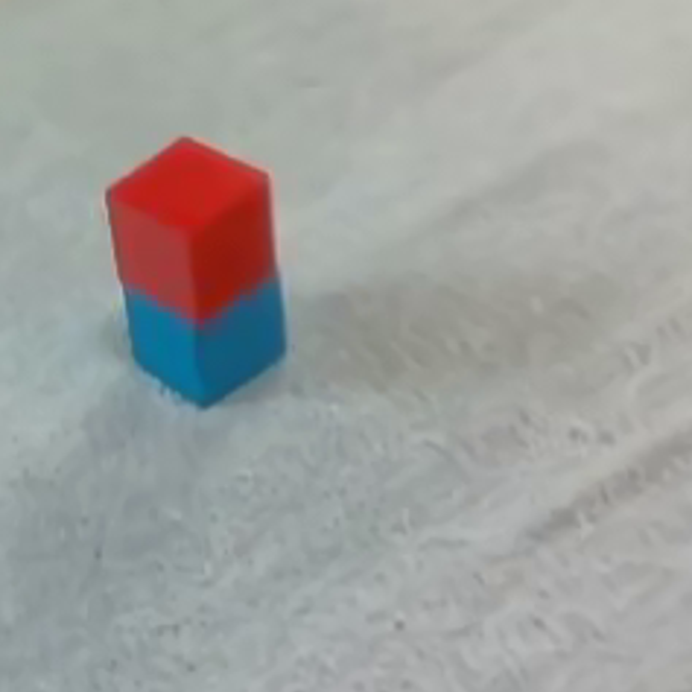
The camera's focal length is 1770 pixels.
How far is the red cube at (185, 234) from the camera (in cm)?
61.7
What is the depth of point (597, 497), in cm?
55.3
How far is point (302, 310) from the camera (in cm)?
64.5
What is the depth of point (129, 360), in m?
0.639
